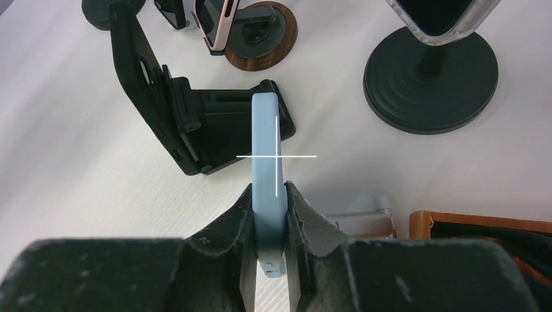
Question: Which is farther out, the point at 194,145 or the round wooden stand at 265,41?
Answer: The round wooden stand at 265,41

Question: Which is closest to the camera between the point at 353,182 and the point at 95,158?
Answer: The point at 353,182

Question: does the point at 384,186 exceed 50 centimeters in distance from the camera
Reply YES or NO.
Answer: NO

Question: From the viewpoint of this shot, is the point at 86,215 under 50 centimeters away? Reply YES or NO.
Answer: YES

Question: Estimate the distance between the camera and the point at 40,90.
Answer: 42.9 centimeters

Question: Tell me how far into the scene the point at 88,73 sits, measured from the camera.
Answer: 40.8 centimeters

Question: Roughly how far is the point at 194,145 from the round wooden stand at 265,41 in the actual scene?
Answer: 14.9 centimeters

